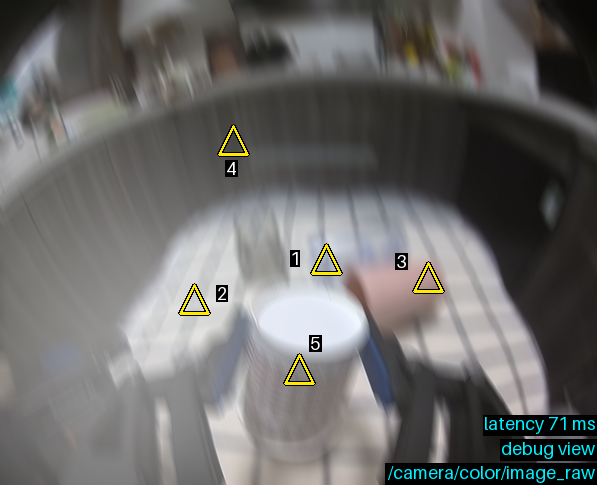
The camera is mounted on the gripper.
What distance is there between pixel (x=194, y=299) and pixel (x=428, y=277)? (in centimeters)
30 centimeters

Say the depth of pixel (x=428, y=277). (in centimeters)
22 centimeters

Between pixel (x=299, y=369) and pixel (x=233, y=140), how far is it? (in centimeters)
109 centimeters

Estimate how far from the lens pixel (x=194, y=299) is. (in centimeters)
29 centimeters

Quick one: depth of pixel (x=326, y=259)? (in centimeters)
26 centimeters

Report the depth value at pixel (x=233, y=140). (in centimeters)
94 centimeters

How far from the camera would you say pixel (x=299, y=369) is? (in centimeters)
8 centimeters

